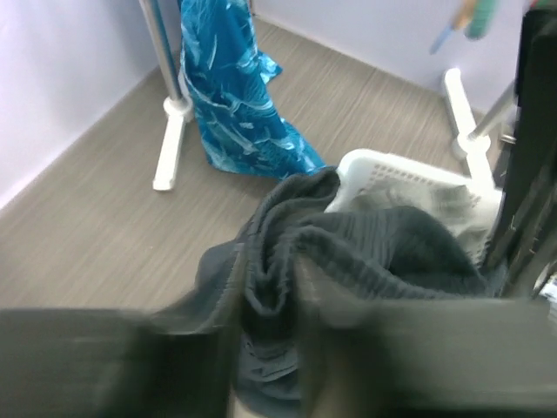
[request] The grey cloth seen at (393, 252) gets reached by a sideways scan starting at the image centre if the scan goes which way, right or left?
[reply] right
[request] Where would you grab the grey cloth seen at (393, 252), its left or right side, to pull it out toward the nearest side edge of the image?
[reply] right
